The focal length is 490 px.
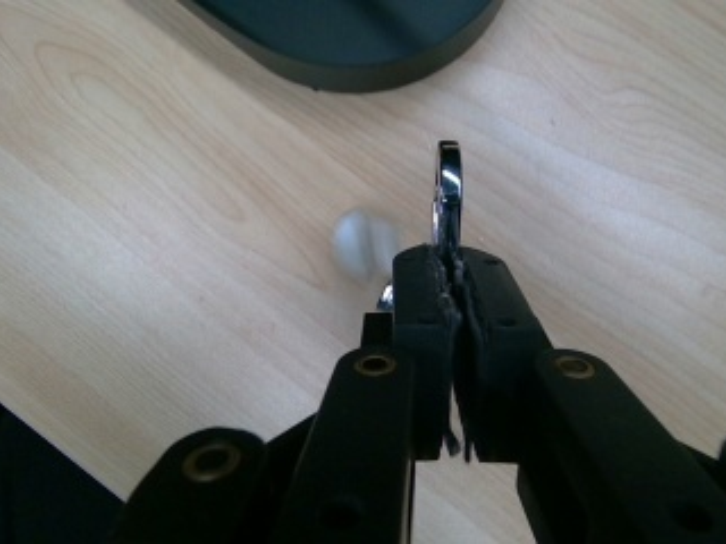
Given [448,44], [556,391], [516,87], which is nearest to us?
[556,391]

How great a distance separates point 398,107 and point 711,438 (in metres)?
0.21

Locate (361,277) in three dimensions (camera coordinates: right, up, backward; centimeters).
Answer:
(0.0, -0.3, -22.6)

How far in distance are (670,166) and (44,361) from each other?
0.986 feet

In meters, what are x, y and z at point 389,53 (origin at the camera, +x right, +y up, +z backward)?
(0.012, 0.100, -0.225)

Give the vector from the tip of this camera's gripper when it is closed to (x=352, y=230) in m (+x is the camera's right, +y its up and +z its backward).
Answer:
(-0.023, 0.026, -0.115)

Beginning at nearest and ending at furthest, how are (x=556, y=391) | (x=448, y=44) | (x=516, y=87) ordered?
(x=556, y=391) < (x=448, y=44) < (x=516, y=87)

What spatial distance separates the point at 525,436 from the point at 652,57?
0.22m

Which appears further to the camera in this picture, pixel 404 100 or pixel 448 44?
pixel 404 100

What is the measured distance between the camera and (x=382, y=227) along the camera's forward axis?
0.23 m

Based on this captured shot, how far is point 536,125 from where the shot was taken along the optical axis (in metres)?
0.22

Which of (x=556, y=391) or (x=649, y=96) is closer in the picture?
(x=556, y=391)

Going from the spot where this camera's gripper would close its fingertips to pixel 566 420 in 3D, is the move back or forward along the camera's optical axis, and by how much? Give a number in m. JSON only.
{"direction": "back", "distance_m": 0.051}

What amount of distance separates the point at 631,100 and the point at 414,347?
0.20m

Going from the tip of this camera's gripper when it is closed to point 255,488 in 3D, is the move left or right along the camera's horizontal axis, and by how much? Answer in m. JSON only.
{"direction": "left", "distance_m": 0.030}

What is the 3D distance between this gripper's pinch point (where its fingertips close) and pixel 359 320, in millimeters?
117

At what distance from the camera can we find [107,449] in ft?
0.77

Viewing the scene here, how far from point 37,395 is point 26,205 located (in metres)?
0.09

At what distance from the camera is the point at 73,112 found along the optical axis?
23.9cm

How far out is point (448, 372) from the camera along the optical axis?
0.08 meters

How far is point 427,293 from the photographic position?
8.9 centimetres

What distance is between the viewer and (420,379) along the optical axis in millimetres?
79

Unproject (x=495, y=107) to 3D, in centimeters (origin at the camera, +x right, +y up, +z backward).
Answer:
(6.1, 7.5, -22.1)

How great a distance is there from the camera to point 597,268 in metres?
0.22

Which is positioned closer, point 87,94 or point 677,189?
point 677,189

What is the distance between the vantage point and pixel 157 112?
235mm

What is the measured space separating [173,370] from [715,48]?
29.0cm
